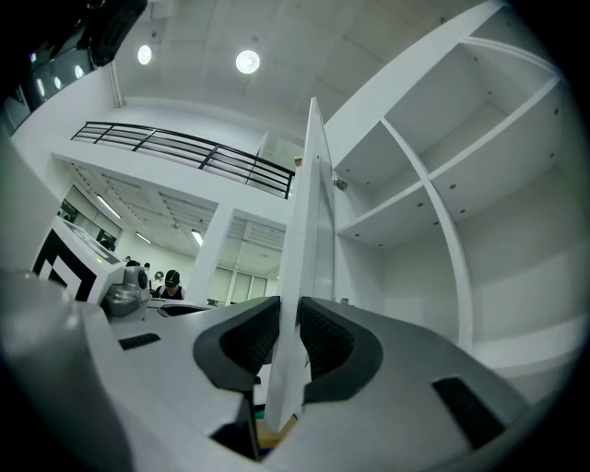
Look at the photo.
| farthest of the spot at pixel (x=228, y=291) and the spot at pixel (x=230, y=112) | the spot at pixel (x=228, y=291) |
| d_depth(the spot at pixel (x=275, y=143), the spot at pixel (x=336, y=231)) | 9.1ft |
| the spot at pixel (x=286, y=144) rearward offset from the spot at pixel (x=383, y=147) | 9.4ft |
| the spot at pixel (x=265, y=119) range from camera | 9.5ft |
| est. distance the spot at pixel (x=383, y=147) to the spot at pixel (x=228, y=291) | 20.6ft |
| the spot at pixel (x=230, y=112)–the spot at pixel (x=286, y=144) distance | 5.5ft |
